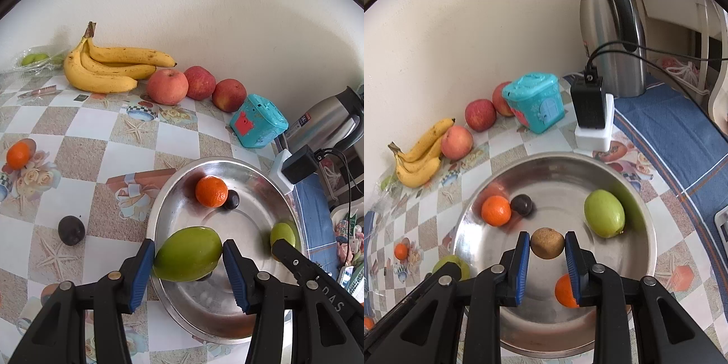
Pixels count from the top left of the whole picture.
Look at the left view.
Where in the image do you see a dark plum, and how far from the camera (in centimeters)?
[71,230], 13.1 centimeters

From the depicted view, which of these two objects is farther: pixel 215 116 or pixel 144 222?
pixel 215 116

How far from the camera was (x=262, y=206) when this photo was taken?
250mm

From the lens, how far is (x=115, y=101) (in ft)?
0.838

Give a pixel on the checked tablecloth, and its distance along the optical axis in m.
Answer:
(94, 145), 0.202 m

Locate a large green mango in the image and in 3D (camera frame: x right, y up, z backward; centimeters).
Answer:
(188,253), at (0.4, -4.6, -10.4)

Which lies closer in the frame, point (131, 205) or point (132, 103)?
point (131, 205)

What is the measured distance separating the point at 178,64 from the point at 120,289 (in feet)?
1.431

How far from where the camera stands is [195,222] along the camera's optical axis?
202mm

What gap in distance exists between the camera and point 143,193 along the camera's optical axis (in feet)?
0.647

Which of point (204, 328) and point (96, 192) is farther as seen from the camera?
point (96, 192)

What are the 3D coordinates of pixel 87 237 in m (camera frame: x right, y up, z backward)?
(-0.098, -0.055, -0.151)

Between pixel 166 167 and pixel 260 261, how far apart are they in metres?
0.186

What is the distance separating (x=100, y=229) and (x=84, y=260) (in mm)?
38

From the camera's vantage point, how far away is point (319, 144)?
0.326m

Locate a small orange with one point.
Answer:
[17,155]

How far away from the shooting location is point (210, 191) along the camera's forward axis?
19.5cm

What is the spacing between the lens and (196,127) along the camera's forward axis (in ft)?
0.948

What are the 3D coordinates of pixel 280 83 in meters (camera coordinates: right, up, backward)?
(0.271, 0.285, -0.368)

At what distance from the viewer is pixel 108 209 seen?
174 millimetres

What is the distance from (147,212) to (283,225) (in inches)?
7.60
